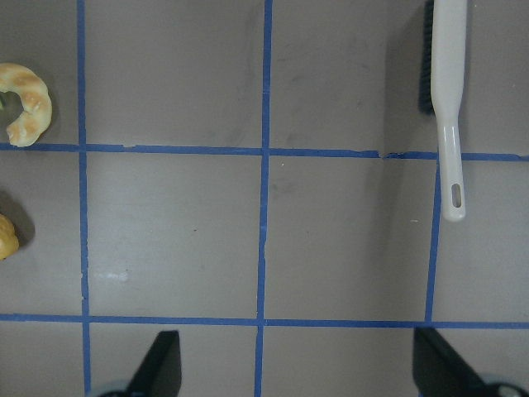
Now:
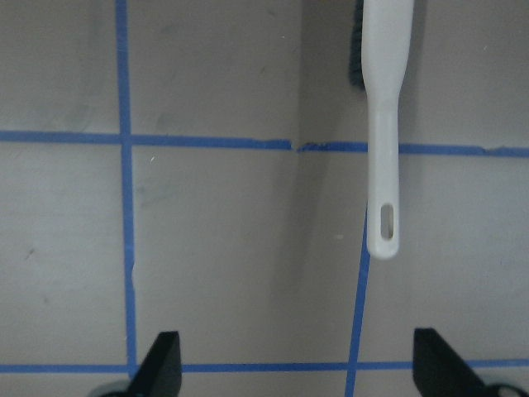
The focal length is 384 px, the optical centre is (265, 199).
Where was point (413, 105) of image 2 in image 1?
[465, 124]
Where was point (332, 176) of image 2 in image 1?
[408, 175]
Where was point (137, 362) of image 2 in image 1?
[264, 317]
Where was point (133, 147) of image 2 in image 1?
[269, 157]
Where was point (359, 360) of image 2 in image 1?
[432, 319]
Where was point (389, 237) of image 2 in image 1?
[458, 206]
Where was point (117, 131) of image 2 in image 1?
[260, 146]
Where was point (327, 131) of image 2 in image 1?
[404, 143]
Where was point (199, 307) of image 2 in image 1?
[311, 274]
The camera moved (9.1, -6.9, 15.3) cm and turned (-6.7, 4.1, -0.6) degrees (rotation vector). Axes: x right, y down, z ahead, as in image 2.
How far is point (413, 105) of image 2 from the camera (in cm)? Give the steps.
Match in image 1: (465, 124)
Lens distortion: small
Corrected for the turn = (465, 124) rotated by (6.7, -4.1, 0.6) degrees = (437, 81)
Disparity in x = 437 - 413 = 24 px
Pixels from centre = 437 - 265 = 172 px
Depth = (focal length * move right - pixels from centre * move ahead) / disparity = (384 * 9.1 - 172 * 15.3) / 24 = (3494.4 - 2631.6) / 24 = 862.8 / 24 = 35.9 cm
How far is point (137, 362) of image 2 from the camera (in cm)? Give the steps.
Match in image 1: (264, 317)
Lens distortion: small
Corrected for the turn = (264, 317) rotated by (6.7, -4.1, 0.6) degrees = (236, 269)
Disparity in x = 236 - 137 = 99 px
Pixels from centre = 236 - 265 = -29 px
Depth = (focal length * move right - pixels from centre * move ahead) / disparity = (384 * 9.1 - (-29) * 15.3) / 99 = (3494.4 - (-443.7)) / 99 = 3938.1 / 99 = 39.8 cm
